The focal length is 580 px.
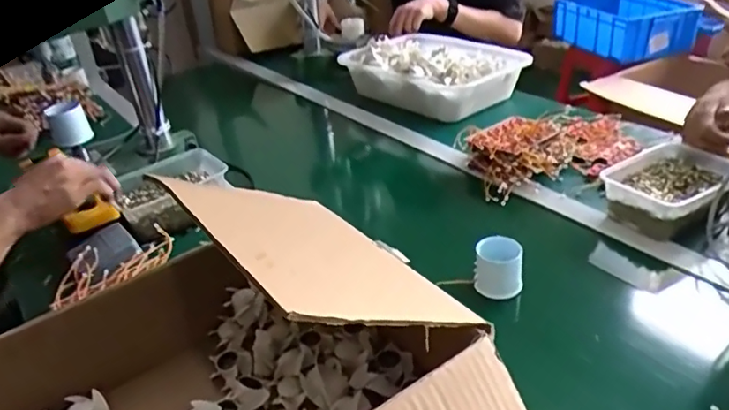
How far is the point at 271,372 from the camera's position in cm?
56.8

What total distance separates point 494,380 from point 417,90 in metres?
0.808

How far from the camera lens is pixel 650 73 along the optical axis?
7.845ft

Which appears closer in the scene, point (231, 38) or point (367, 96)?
point (367, 96)

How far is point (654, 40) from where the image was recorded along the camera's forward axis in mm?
2454

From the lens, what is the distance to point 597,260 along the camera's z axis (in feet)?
2.750

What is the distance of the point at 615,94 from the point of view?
216.3 centimetres

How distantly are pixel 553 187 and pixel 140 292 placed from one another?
61.1 cm

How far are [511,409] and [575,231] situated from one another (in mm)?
465

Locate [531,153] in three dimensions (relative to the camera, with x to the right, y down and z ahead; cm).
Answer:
(25.7, -7.9, 89.5)

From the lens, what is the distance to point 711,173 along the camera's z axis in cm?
82.0

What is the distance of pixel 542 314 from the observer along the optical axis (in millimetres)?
901

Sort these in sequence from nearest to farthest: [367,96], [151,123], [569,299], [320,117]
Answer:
[569,299] < [151,123] < [367,96] < [320,117]

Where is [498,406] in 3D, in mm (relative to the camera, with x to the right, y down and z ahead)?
(100, 150, 435)

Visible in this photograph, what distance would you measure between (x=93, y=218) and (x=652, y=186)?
77.4 cm

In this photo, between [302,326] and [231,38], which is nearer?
[302,326]

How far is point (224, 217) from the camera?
0.636m

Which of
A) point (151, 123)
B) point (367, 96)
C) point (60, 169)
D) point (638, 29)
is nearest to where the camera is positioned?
point (60, 169)

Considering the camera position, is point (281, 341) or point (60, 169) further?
point (60, 169)

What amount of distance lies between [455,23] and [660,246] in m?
0.956

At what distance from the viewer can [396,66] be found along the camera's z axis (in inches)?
46.85

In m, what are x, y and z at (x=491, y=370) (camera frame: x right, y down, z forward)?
(0.096, 0.125, 0.440)

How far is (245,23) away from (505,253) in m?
1.240
